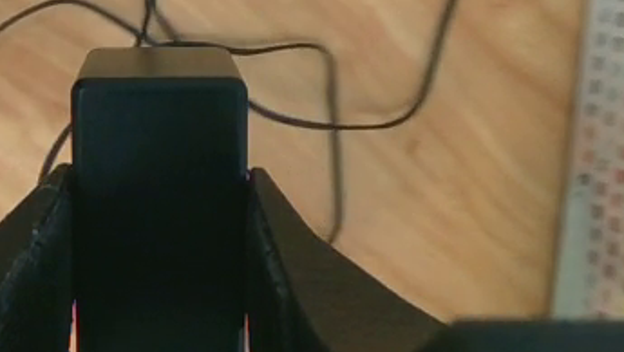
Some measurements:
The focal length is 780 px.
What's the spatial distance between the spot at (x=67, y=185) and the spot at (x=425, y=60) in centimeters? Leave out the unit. 23.9
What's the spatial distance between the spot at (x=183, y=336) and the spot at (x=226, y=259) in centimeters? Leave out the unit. 1.6
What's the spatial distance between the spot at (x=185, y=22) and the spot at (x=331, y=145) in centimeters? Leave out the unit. 8.5
